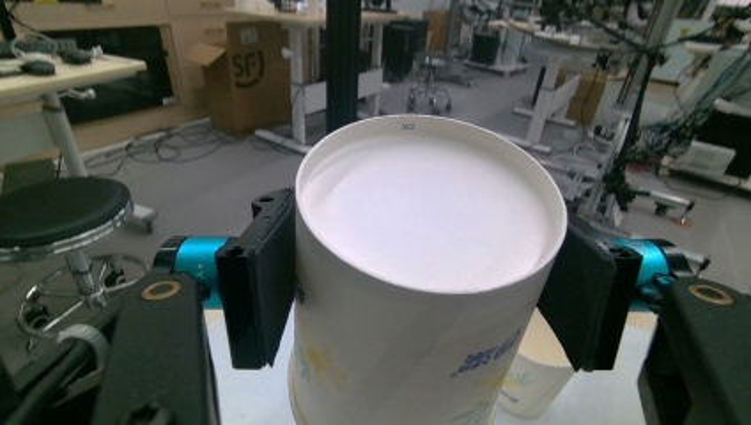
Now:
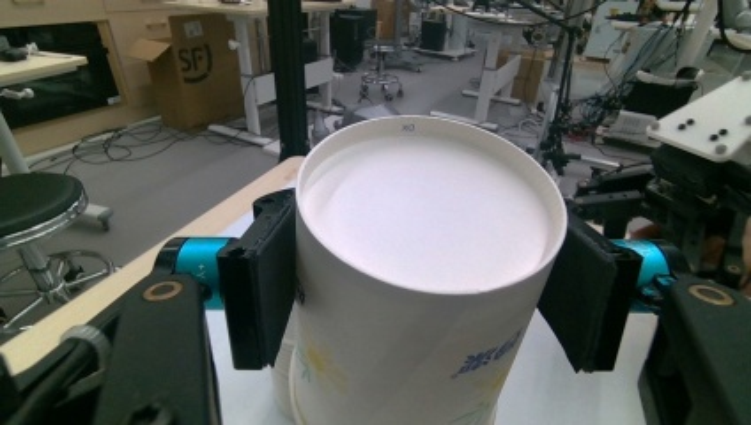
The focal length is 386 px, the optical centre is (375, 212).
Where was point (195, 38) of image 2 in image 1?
[250, 44]
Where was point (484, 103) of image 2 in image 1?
[538, 124]
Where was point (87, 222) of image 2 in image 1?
[133, 223]
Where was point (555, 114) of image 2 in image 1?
[623, 144]
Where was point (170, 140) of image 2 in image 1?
[218, 143]
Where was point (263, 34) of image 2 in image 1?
[314, 43]
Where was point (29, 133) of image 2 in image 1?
[88, 129]
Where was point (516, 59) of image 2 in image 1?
[575, 79]
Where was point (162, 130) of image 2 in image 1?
[210, 132]
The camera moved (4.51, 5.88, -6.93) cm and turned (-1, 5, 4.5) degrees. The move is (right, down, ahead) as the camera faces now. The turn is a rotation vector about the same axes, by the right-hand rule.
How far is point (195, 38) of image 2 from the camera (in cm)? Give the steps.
In image 1: (250, 44)
Lens distortion: small
Corrected for the turn = (250, 44) rotated by (1, -5, -4.5) degrees = (197, 42)
Disparity in y = 42 − 38 = 4 px, too small to triangulate
Depth by eye ≈ 216.8 cm
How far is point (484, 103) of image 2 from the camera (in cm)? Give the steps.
In image 1: (538, 124)
Lens distortion: small
Corrected for the turn = (538, 124) rotated by (1, -5, -4.5) degrees = (493, 109)
Disparity in x = 493 − 484 = 9 px, too small to triangulate
Depth by eye ≈ 255.4 cm
